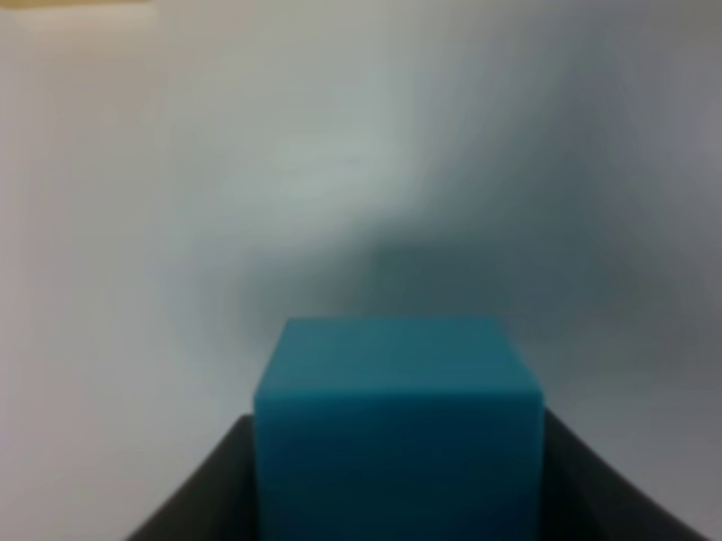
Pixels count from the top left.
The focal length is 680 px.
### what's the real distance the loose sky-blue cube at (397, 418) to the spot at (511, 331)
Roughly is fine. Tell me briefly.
Best guess: 8 cm.

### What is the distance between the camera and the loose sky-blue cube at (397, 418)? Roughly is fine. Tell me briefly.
The loose sky-blue cube at (397, 418) sits about 10 cm away.

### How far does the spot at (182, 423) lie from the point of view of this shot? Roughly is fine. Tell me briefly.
Roughly 20 cm from the viewpoint.

